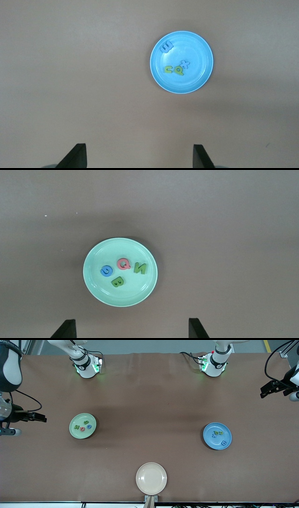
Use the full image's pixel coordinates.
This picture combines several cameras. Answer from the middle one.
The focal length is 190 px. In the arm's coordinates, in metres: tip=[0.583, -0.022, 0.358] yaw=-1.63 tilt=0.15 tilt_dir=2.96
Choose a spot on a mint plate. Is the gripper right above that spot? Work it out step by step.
Mint plate: pixel (99, 284)
Going straight down, the gripper lands at: (142, 239)
Offset right in the image ≈ -0.121 m
Offset up in the image ≈ -0.125 m
Image right, in the arm's axes = (cos(yaw), sin(yaw)) = (cos(-1.63), sin(-1.63)) = (-0.059, -0.998)
Image up, in the arm's axes = (-sin(yaw), cos(yaw)) = (0.998, -0.059)
Move = offset right * image right + offset up * image up = -0.121 * (-0.059, -0.998) + (-0.125) * (0.998, -0.059) = (-0.118, 0.128) m
Goal = tip + move = (0.583, -0.022) + (-0.118, 0.128) = (0.465, 0.106) m
Length of the move = sqrt((-0.118)^2 + 0.128^2) = 0.174 m
Lined up (within 0.02 m)? 0.174 >= 0.02, so no
